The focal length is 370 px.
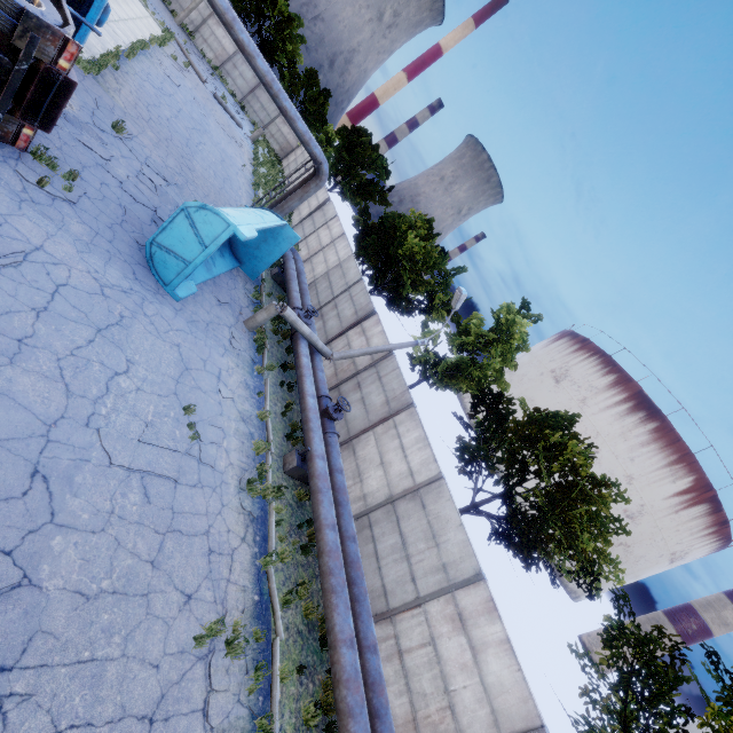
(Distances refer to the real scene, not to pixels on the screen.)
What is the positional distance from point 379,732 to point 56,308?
10.3 m

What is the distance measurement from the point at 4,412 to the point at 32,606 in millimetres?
2731

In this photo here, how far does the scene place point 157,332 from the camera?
361 inches

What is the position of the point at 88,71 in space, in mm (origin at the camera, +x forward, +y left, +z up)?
(12680, 9609, 10203)

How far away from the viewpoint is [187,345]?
995cm

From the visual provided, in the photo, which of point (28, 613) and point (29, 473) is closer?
point (28, 613)

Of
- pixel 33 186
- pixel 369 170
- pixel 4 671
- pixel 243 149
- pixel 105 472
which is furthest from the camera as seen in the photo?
pixel 369 170

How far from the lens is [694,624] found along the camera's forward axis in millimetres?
46500

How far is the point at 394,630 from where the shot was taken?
32.1 ft

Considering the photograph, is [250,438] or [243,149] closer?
[250,438]

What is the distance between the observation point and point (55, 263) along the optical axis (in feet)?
24.9

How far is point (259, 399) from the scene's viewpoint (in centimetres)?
1170

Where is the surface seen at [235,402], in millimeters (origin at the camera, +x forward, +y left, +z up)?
(10492, 3754, -1033)

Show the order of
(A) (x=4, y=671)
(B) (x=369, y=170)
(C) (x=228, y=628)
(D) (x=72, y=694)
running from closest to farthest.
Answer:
1. (A) (x=4, y=671)
2. (D) (x=72, y=694)
3. (C) (x=228, y=628)
4. (B) (x=369, y=170)

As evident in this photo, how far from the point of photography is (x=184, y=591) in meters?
6.40

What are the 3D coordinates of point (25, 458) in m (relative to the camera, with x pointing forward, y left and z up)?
(5.37, 4.99, -1.35)

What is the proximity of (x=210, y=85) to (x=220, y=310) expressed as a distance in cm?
2779

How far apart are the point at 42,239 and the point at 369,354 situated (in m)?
10.5

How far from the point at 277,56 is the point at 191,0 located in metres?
9.78

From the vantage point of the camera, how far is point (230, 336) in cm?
1216

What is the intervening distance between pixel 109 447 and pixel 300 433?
22.3ft

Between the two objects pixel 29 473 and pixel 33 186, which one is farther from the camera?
pixel 33 186

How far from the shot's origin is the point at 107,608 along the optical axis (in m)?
5.28
